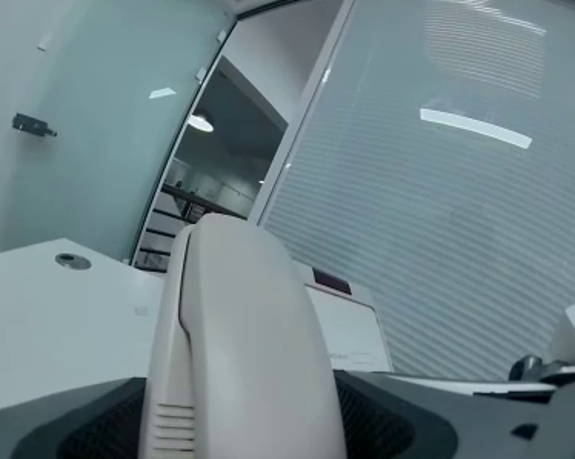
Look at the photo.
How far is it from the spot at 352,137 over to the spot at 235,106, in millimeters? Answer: 2807 mm
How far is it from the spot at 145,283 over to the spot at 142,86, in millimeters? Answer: 1286 mm
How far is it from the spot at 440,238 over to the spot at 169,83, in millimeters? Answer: 1548 mm
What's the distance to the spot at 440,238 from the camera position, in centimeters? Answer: 59.2 cm
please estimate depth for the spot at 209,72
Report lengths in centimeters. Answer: 138.1 cm
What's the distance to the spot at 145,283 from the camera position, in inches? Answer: 14.4 in
